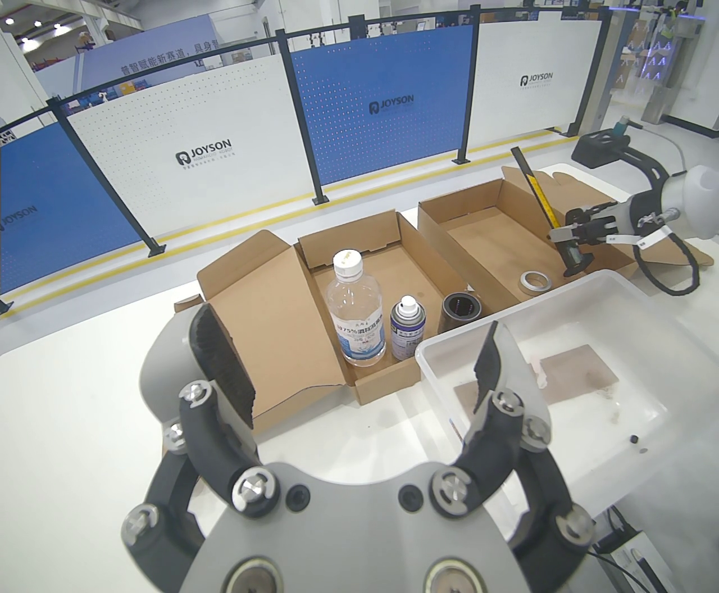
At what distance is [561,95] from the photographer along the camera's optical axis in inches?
94.47

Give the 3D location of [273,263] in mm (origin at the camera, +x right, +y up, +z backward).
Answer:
(-150, 85, -500)

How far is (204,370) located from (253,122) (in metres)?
2.37

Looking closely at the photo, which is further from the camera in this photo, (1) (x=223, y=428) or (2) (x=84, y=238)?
(2) (x=84, y=238)

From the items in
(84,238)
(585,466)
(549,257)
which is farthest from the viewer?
(84,238)

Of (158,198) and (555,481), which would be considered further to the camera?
(158,198)

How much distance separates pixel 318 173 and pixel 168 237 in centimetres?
141.0

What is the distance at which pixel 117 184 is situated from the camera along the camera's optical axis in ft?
6.10

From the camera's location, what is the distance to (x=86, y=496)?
0.32 meters

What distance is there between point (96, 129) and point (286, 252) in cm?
218.9

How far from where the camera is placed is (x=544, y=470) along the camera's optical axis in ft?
0.24

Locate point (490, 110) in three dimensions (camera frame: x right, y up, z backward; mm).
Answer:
(1231, 1799, -2344)

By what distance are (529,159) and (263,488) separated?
315.2cm

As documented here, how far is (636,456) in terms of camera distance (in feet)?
0.91

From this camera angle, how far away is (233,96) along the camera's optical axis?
5.761 ft

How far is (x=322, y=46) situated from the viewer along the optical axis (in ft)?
5.62

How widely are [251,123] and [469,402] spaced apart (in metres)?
2.32

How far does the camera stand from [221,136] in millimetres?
1891

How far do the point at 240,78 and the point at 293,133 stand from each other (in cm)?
47.4

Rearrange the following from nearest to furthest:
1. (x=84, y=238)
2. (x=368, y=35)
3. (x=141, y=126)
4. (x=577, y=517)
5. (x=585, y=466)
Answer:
1. (x=577, y=517)
2. (x=585, y=466)
3. (x=141, y=126)
4. (x=368, y=35)
5. (x=84, y=238)

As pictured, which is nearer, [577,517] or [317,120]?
[577,517]

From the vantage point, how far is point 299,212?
2.28 m

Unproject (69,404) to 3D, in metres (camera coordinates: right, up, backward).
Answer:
(-0.485, -0.163, -0.421)
